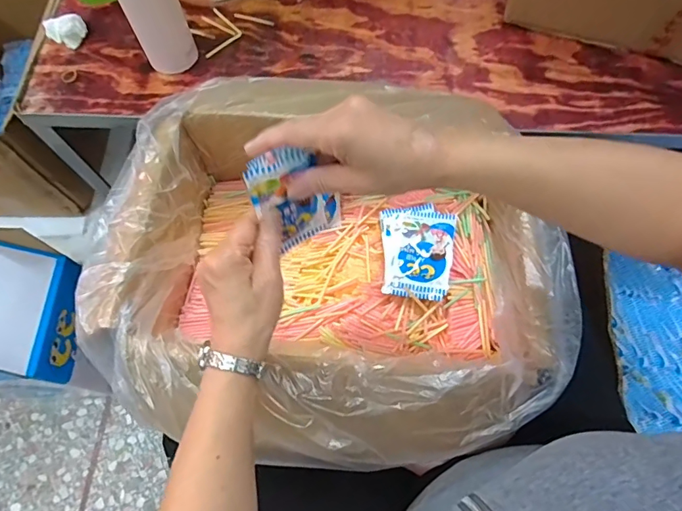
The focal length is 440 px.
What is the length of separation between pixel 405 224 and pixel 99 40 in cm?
53.6

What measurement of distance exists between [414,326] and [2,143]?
735mm

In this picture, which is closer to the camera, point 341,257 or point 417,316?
point 417,316

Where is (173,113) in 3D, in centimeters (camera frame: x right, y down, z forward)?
(-18.8, -16.0, 49.5)

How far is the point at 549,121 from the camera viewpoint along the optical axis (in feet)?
1.958

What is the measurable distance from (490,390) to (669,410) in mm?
549

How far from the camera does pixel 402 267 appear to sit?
53.1cm

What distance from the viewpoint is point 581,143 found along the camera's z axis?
0.296 m

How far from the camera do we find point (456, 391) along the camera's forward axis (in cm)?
35.2

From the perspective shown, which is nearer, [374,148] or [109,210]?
[374,148]

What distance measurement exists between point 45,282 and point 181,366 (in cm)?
57.4

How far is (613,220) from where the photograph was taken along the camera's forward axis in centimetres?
30.5

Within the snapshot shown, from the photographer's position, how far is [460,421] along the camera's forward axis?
1.189 feet

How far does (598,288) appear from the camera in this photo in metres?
0.655

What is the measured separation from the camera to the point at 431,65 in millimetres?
636

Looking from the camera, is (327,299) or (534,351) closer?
(534,351)

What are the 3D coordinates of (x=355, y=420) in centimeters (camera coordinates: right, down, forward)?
(1.2, 13.4, 36.0)

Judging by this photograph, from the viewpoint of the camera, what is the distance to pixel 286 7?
0.685 metres

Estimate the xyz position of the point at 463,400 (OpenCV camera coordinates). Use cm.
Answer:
(9.9, 11.8, 35.6)

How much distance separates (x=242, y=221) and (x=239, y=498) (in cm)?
19.8

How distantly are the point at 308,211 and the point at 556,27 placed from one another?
53.7 centimetres

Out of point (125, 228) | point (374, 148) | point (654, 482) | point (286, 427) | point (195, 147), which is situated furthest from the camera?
point (195, 147)

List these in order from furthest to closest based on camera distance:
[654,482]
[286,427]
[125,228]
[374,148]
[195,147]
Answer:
[195,147]
[125,228]
[286,427]
[374,148]
[654,482]
